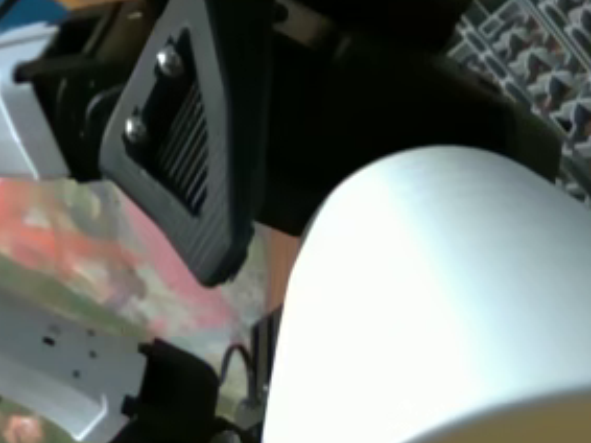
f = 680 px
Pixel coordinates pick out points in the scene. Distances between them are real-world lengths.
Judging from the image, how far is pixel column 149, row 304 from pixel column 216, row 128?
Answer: I get 104.2 cm.
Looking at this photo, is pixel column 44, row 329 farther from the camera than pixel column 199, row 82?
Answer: Yes
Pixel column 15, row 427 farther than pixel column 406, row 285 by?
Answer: 127.1 cm.
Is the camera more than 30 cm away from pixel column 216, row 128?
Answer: No
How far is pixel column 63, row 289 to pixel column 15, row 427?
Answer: roughly 41.8 cm
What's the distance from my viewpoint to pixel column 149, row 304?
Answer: I'd estimate 115.2 cm.
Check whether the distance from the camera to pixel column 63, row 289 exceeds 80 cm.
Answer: Yes
